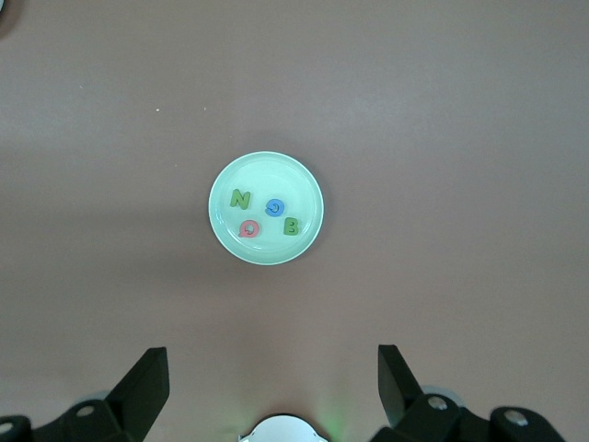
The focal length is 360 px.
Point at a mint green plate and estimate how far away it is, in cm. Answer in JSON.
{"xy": [264, 200], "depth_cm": 63.2}
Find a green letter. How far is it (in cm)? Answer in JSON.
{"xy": [237, 198], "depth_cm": 62.9}
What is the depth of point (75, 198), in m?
0.639
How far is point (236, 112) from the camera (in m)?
0.608
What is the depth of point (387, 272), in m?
0.660
